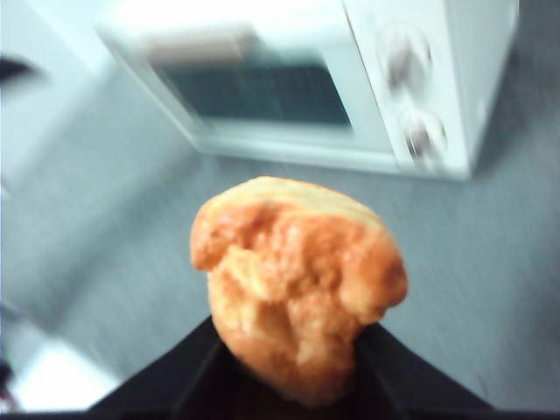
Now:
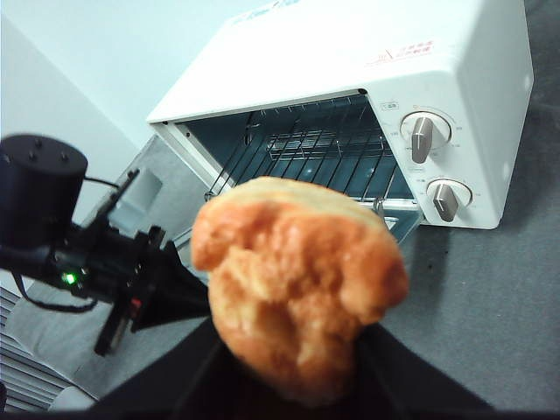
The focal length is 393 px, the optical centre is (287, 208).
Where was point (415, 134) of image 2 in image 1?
[391, 53]
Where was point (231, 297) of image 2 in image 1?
moved
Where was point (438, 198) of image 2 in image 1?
[410, 132]
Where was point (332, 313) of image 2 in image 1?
moved
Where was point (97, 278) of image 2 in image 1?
moved
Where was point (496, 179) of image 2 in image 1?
[471, 115]
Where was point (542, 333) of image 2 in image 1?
[498, 271]
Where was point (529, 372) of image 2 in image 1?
[483, 307]
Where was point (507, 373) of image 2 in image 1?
[462, 307]
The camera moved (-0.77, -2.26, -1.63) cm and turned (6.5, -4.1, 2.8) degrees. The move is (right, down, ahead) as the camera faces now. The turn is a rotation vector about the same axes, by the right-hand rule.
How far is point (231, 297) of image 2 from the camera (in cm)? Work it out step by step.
Same point in image 1: it moved, so can't triangulate
Depth ≈ 8.2 cm
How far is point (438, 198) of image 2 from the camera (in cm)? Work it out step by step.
Same point in image 1: (410, 132)
Lens distortion: small
Without the rotation = (410, 132) rotated by (-6.5, 4.1, -2.8) degrees = (436, 170)
Disparity in y = 170 − 198 = -28 px
Pixels from centre = 170 − 208 = -38 px
Depth = (focal length × move down − pixels from centre × move ahead) ÷ disparity = (393 × (-2.26) − (-38) × (-1.63)) ÷ (-28) = (-888.18 − 61.94) ÷ (-28) = -950.12 ÷ (-28) = 33.9 cm
